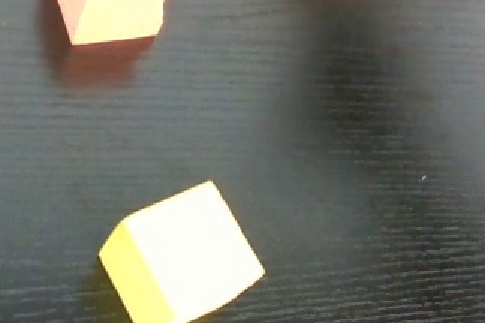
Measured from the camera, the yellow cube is 0.295 m away.
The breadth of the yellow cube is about 0.048 m.
